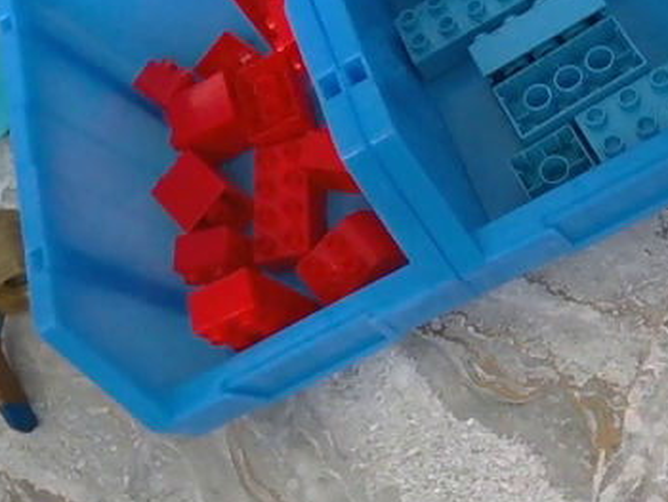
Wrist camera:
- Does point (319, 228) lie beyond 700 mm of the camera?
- No
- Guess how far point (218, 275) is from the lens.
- 382 mm
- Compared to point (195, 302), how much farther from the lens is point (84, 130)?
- 54 mm
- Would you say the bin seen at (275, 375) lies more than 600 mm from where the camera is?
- No
